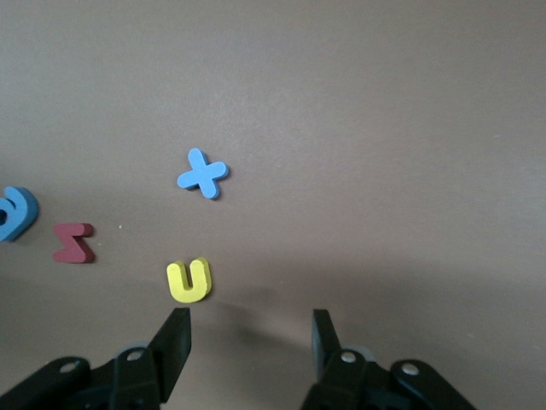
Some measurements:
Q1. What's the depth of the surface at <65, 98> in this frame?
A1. Maybe 208 mm.

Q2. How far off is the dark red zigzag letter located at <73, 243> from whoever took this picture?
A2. 200 mm or so.

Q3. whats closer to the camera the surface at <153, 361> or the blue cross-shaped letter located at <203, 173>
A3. It's the surface at <153, 361>.

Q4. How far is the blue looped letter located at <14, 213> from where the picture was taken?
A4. 205 mm from the camera.

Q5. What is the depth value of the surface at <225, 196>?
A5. Roughly 197 mm.

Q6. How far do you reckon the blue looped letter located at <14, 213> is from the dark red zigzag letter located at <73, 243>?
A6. They're about 44 mm apart.

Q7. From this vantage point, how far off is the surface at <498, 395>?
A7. That's 181 mm.

